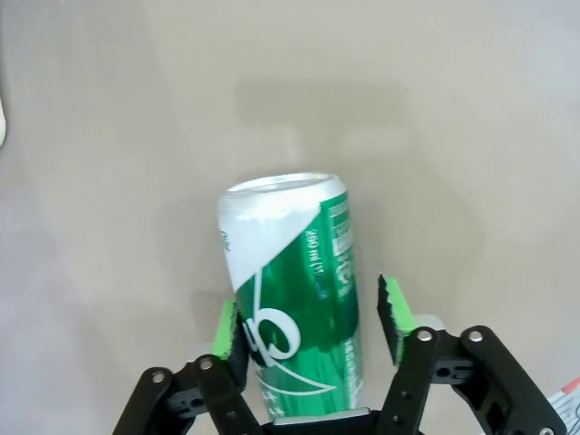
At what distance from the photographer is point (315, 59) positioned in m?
0.14

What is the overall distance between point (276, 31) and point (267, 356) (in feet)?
0.46

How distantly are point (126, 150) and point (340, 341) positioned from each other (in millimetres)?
131

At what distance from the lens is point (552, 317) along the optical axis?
6.72 inches

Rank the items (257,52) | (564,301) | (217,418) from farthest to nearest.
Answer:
(564,301) > (257,52) > (217,418)

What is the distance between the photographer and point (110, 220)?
0.15 metres

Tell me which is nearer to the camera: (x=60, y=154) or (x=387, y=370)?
(x=60, y=154)

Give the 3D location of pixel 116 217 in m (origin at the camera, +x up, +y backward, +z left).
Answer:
(0.003, -0.155, 0.091)

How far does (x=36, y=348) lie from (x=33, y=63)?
197 mm

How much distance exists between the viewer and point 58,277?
0.17 meters

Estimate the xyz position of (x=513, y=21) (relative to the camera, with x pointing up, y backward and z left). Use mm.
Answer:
(111, -125, -122)

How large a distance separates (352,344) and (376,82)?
115mm

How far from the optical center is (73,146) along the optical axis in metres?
0.14

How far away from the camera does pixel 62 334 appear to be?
0.576 ft

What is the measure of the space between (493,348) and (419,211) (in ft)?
0.26

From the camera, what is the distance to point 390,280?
0.14 metres

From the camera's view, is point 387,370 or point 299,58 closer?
point 299,58

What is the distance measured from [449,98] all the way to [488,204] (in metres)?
0.06

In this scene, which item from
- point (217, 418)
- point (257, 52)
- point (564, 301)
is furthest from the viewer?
point (564, 301)

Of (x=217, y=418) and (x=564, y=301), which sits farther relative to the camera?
(x=564, y=301)

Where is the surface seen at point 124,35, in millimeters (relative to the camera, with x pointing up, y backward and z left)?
(94, -131, 83)

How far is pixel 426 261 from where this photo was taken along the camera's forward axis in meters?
0.16

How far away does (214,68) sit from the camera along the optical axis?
0.448ft
